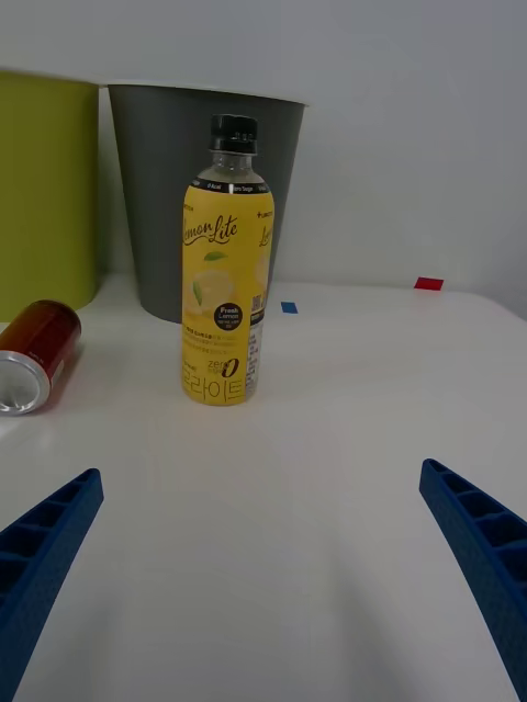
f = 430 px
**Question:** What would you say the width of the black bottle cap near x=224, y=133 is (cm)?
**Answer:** 2.9 cm

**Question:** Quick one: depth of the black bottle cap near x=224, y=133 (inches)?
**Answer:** 10.5 in

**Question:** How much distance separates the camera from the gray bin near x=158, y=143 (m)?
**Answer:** 0.380 m

